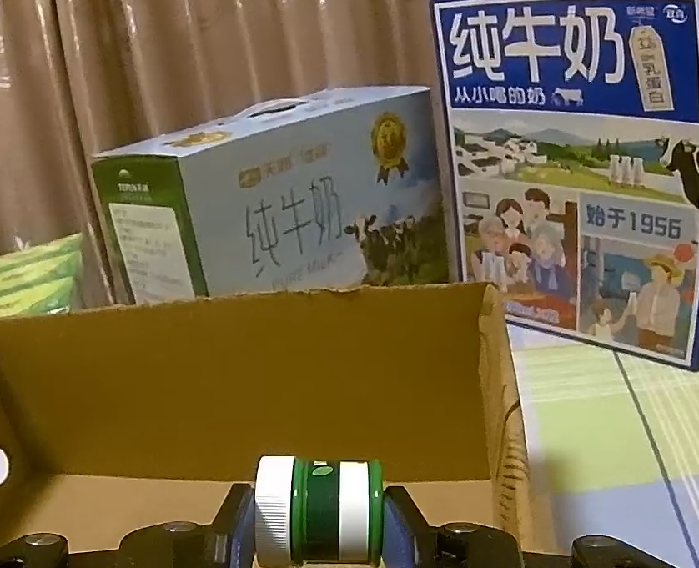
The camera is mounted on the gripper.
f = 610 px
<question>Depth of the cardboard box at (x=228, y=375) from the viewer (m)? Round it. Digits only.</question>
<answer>0.34</answer>
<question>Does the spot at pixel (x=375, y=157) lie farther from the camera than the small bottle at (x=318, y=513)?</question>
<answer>Yes.</answer>
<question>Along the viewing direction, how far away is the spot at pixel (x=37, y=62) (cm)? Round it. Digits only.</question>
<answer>130</answer>
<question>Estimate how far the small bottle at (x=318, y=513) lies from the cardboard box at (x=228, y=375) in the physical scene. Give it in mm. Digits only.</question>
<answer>220</answer>
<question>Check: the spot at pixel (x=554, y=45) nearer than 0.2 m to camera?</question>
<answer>No.</answer>
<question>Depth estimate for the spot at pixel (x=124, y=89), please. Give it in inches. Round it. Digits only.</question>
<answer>52</answer>
